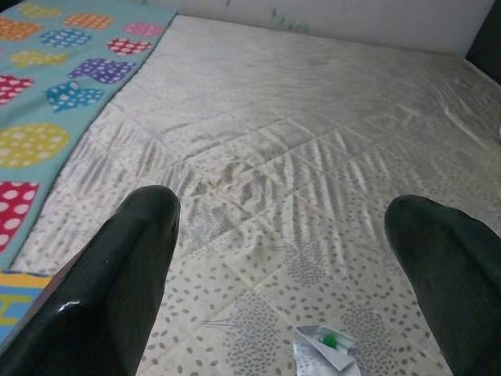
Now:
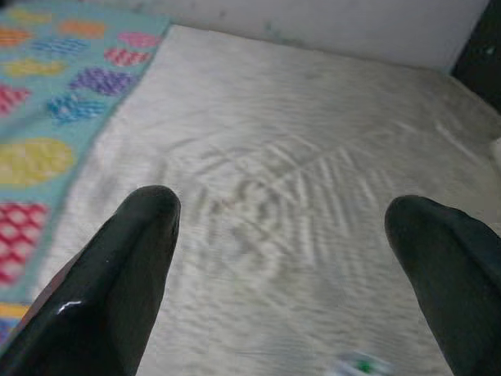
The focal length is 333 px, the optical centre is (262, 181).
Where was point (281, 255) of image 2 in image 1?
[260, 233]
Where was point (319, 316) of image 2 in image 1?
[291, 292]
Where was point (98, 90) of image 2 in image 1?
[98, 78]
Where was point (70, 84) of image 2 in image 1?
[72, 74]
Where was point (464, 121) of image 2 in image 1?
[475, 105]
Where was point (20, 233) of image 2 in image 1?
[11, 209]
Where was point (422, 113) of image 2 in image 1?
[429, 97]
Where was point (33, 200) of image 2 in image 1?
[26, 180]
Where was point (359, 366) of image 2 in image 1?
[325, 340]
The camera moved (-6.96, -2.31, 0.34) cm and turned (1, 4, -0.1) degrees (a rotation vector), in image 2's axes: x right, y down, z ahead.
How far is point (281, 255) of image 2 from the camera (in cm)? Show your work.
In image 1: (260, 233)
Lens distortion: small
Corrected for the turn = (260, 233) rotated by (-1, -4, 0.1) degrees = (237, 239)
Disparity in x = 237 - 281 = -44 px
Pixels from centre = 237 - 262 = -25 px
Depth = (focal length * move right - pixels from centre * move ahead) / disparity = (333 * (-6.96) - (-25) * 0.34) / (-44) = (-2317.68 - (-8.5)) / (-44) = -2309.18 / (-44) = 52.5 cm
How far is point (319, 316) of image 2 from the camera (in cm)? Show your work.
In image 1: (291, 292)
Lens distortion: small
Corrected for the turn = (291, 292) rotated by (-1, -4, 0.1) degrees = (268, 298)
Disparity in x = 268 - 319 = -51 px
Pixels from centre = 268 - 262 = 6 px
Depth = (focal length * move right - pixels from centre * move ahead) / disparity = (333 * (-6.96) - 6 * 0.34) / (-51) = (-2317.68 - 2.04) / (-51) = -2319.72 / (-51) = 45.5 cm
